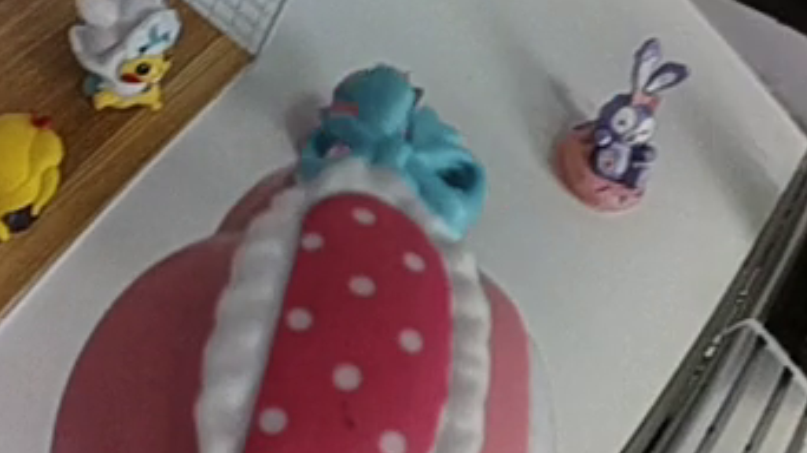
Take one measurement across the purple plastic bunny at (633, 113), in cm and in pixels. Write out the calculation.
Real size ≈ 8.2 cm
Edges: (608, 177), (659, 50)
Size in the image = sqrt((659 - 608)^2 + (177 - 50)^2) = 137 px
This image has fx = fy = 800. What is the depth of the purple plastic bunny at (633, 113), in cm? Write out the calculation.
Distance from the camera = focal length * real size / size in the image = 800 * 8.2 / 137 = 47.9 cm
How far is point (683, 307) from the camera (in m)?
0.47
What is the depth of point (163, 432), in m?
0.07
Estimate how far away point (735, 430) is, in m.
0.42
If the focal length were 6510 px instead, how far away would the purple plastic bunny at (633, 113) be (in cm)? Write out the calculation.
Distance from the camera = focal length * real size / size in the image = 6510 * 8.2 / 137 = 389.6 cm
